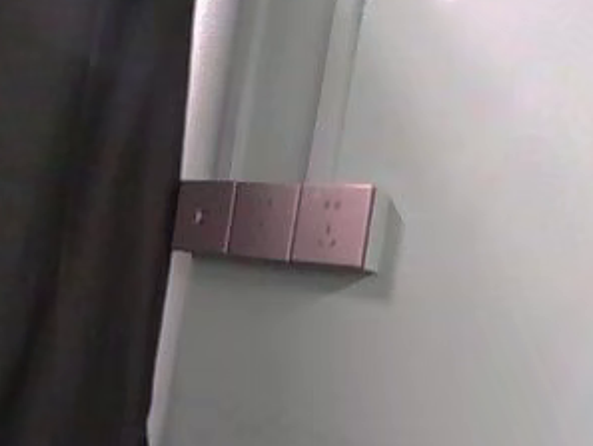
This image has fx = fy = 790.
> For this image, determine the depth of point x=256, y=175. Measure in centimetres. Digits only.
93.7
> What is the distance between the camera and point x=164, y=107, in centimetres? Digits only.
96.0
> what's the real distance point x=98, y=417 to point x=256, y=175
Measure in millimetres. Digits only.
343
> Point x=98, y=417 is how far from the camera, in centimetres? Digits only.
90.5
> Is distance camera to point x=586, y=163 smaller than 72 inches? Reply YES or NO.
YES.
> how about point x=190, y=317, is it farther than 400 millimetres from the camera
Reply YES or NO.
YES.
